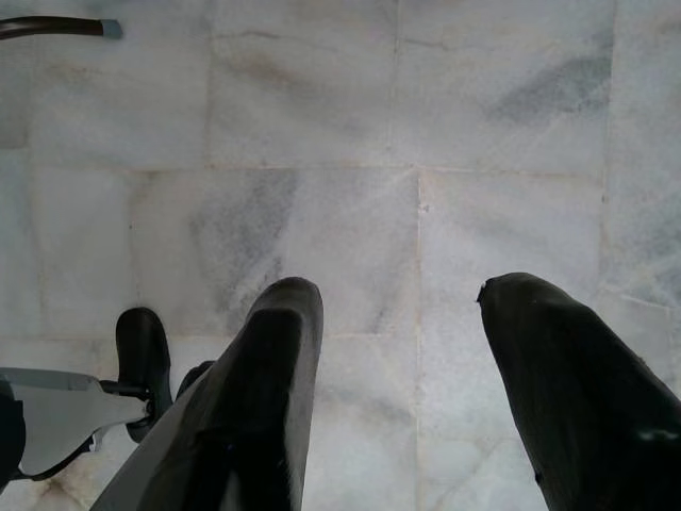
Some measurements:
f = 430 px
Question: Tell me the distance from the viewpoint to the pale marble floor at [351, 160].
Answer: about 0.650 m

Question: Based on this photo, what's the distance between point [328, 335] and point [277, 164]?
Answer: about 0.270 m

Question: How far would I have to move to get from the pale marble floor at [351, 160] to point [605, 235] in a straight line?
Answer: about 0.401 m

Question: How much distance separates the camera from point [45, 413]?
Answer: about 0.356 m

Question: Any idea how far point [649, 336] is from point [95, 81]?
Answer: about 0.920 m

